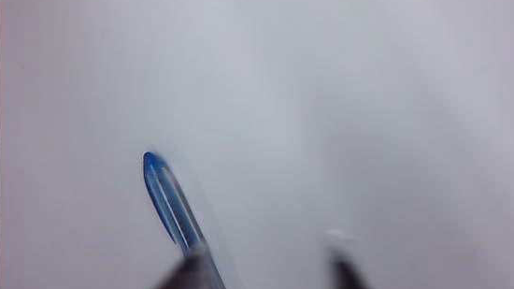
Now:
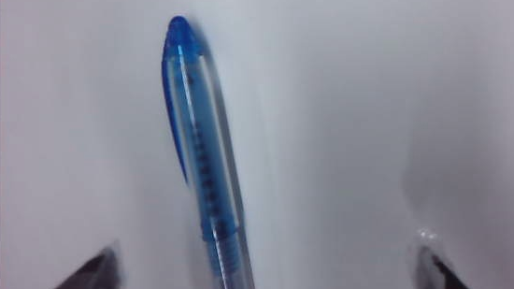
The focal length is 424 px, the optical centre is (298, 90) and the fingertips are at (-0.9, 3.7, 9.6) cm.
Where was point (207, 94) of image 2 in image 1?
[170, 185]
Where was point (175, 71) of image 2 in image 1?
[151, 179]
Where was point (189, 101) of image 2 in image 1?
[162, 191]
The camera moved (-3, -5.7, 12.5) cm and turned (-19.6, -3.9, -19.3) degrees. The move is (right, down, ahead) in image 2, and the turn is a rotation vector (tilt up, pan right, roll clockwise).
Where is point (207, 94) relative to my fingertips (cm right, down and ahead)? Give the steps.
In image 1: (170, 185)
Lens distortion: small
Without the rotation = (170, 185) rotated by (19.6, 3.9, 19.3) degrees = (201, -2)
Disparity in y = -2 - 94 = -96 px
Pixels from centre = -2 - 90 = -92 px
Depth = (focal length * move down - pixels from centre * move ahead) / disparity = (424 * (-5.7) - (-92) * 12.5) / (-96) = (-2416.8 - (-1150)) / (-96) = -1266.8 / (-96) = 13.2 cm
Right of the camera = (x - centre x) * depth / focal length = (207 - 298) * 13.2 / 424 = -2.8 cm
Down from the camera = (y - centre y) * depth / focal length = (94 - 90) * 13.2 / 424 = 0.1 cm
Offset = (right, down, depth) - fingertips = (-2.8, 0.1, 13.2) - (-0.9, 3.7, 9.6) = (-1.9, -3.6, 3.6) cm
Between the fingers? no
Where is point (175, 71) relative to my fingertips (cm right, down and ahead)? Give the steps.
In image 1: (151, 179)
Lens distortion: small
Without the rotation = (151, 179) rotated by (19.6, 3.9, 19.3) degrees = (185, -13)
Disparity in y = -13 - 71 = -84 px
Pixels from centre = -13 - 90 = -103 px
Depth = (focal length * move down - pixels from centre * move ahead) / disparity = (424 * (-5.7) - (-103) * 12.5) / (-84) = (-2416.8 - (-1287.5)) / (-84) = -1129.3 / (-84) = 13.4 cm
Right of the camera = (x - centre x) * depth / focal length = (175 - 298) * 13.4 / 424 = -3.9 cm
Down from the camera = (y - centre y) * depth / focal length = (71 - 90) * 13.4 / 424 = -0.6 cm
Offset = (right, down, depth) - fingertips = (-3.9, -0.6, 13.4) - (-0.9, 3.7, 9.6) = (-3.0, -4.3, 3.8) cm
Between the fingers? no
